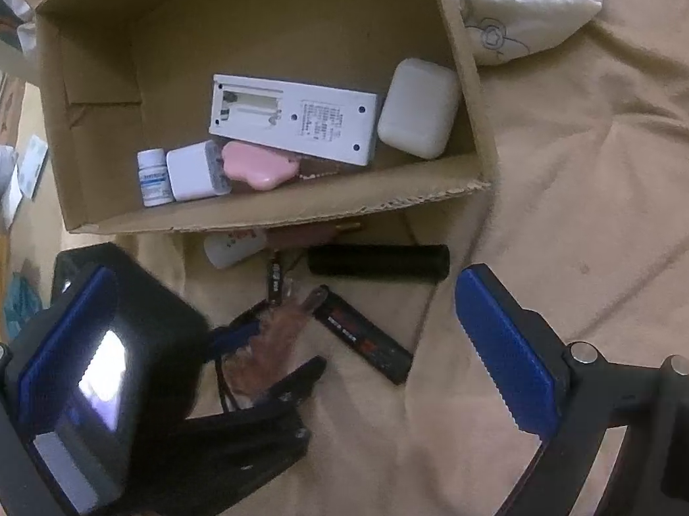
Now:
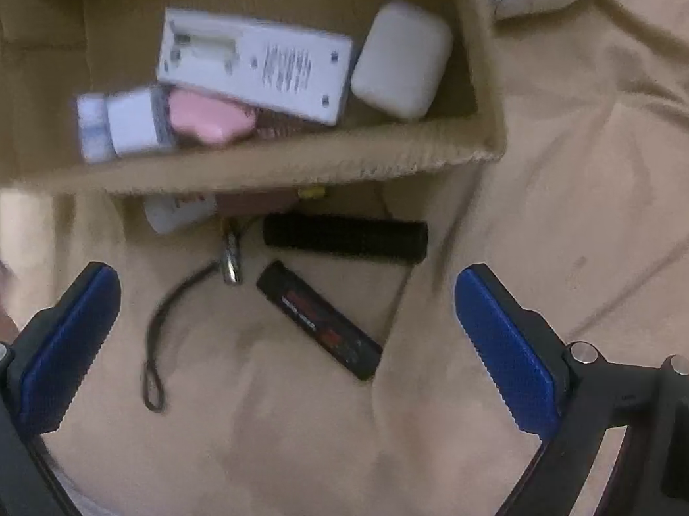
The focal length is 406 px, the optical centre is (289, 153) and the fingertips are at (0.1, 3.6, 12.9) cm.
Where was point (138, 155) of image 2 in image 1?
[195, 199]
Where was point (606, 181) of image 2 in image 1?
[604, 194]
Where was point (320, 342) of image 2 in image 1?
[359, 352]
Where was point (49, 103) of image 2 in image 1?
[111, 156]
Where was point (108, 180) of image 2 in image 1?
[168, 222]
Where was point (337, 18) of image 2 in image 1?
[362, 74]
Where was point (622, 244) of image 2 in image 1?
[622, 249]
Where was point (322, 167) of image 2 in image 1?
[352, 203]
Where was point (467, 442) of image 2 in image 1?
[488, 435]
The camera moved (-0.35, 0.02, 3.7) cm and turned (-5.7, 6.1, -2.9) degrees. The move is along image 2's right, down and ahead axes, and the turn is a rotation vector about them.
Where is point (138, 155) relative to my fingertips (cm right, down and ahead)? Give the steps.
Same point in image 1: (195, 199)
Lens distortion: too large to triangulate
Estimated depth ≈ 25.7 cm
Right of the camera ≈ -10.1 cm
Down from the camera ≈ 0.2 cm
From the fingertips = (right, down, depth) − fingertips = (-10.1, 0.2, 25.7) − (0.1, 3.6, 12.9) = (-10.2, -3.4, 12.8) cm
Between the fingers? no
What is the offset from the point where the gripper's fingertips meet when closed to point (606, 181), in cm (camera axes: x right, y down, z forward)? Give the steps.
Same point in image 1: (604, 194)
Lens distortion: large, but it mostly cancels out here
Corrected for the turn = (604, 194) rotated by (5.7, -6.1, 2.9) degrees = (537, 166)
Disparity in x = 537 − 606 = -69 px
Pixels from centre = 537 − 289 = 248 px
Depth = (focal length × move right − pixels from centre × move ahead) ÷ disparity = (406 × (-0.35) − 248 × 3.7) ÷ (-69) = (-142.1 − 917.6) ÷ (-69) = -1059.7 ÷ (-69) = 15.4 cm
Right of the camera ≈ 15.6 cm
Down from the camera ≈ 1.4 cm
From the fingertips = (right, down, depth) − fingertips = (15.6, 1.4, 15.4) − (0.1, 3.6, 12.9) = (15.5, -2.2, 2.5) cm
Between the fingers? no
